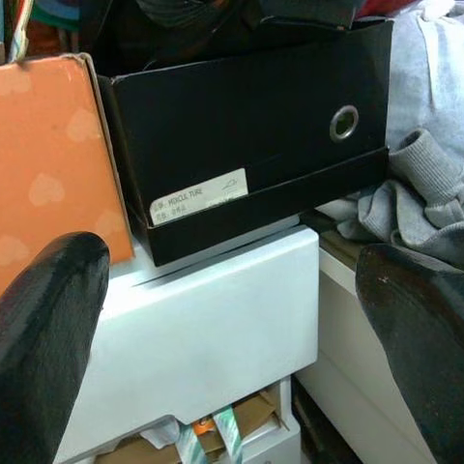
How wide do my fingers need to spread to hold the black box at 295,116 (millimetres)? Probably around 116 mm.
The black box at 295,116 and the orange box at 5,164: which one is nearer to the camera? The nearer one is the orange box.
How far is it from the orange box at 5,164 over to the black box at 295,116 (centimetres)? My estimate is 18.1 cm.
